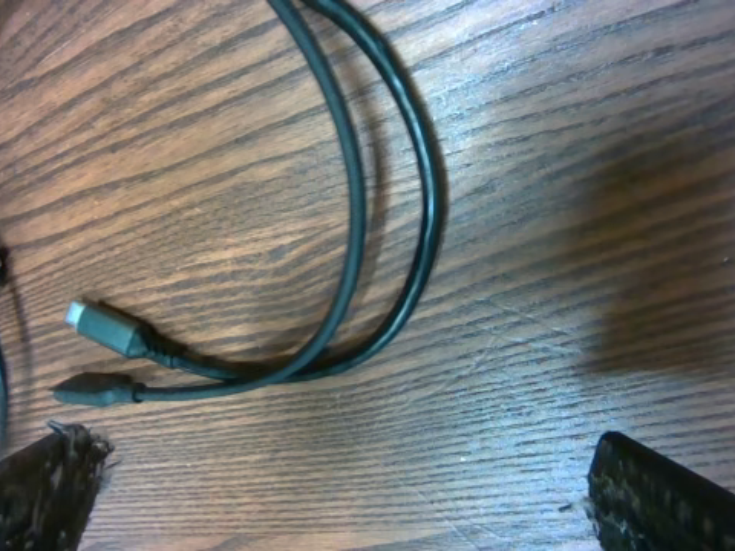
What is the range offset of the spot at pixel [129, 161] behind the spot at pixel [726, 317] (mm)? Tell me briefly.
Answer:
About 37 millimetres further away.
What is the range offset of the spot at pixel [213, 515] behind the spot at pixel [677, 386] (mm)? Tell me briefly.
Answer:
About 63 millimetres further away.
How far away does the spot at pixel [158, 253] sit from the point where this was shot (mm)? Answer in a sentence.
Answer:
It's 144 millimetres away.
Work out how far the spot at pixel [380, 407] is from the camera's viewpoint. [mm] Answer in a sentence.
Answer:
The spot at pixel [380, 407] sits about 135 millimetres away.
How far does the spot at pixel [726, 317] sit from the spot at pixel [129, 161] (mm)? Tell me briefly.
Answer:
About 150 millimetres.
